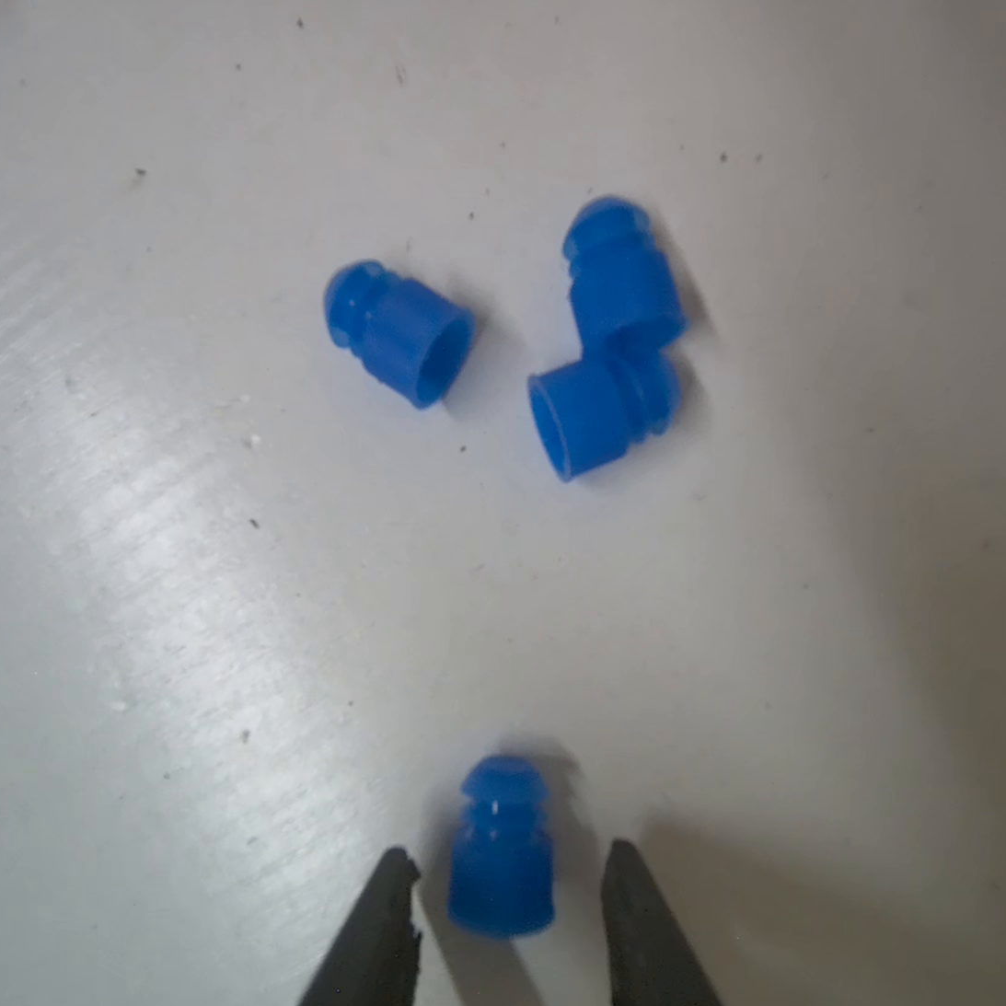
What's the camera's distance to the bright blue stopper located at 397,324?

~9.1 centimeters

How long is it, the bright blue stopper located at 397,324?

~2.3 centimeters

